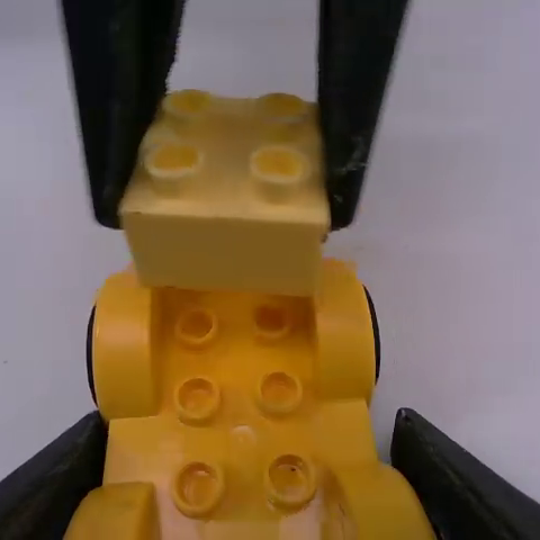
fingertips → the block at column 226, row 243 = 0.046m.
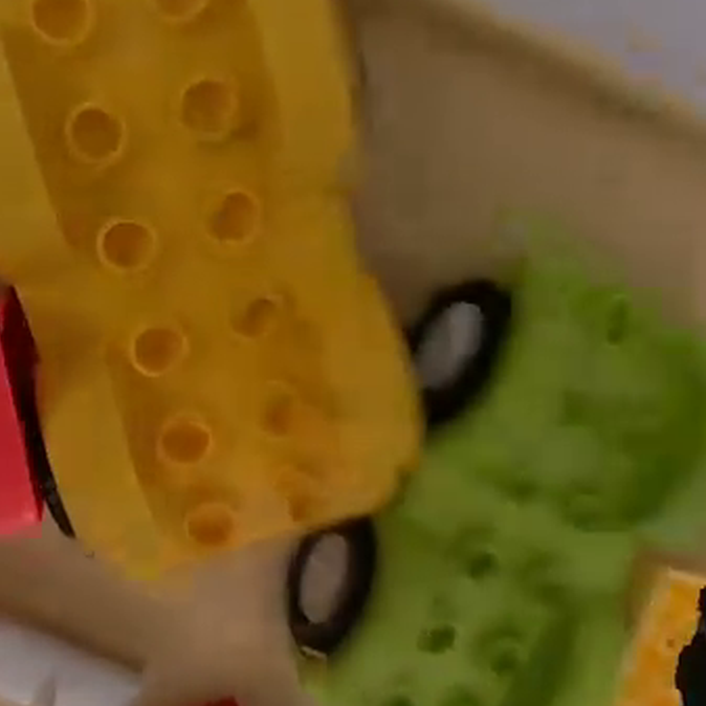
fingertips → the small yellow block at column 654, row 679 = 0.117m.
